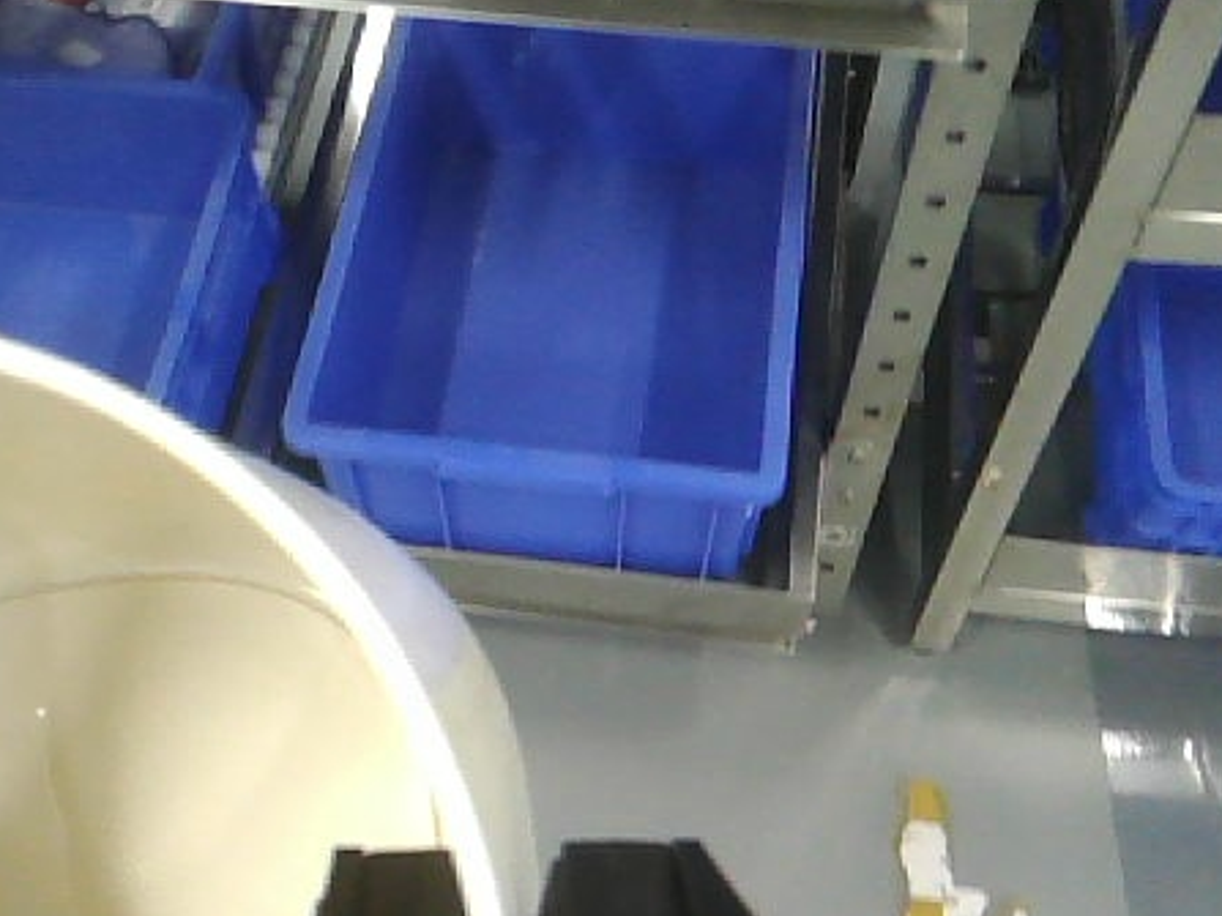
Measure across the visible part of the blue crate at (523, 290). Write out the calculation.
Actual span ~ 35.7 cm
Endpoints: (325, 270), (796, 318)
Span in the image = sqrt((796 - 325)**2 + (318 - 270)**2) = 473 px
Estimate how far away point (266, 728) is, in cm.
17.1
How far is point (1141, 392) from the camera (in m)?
1.01
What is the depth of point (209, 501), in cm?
14.3
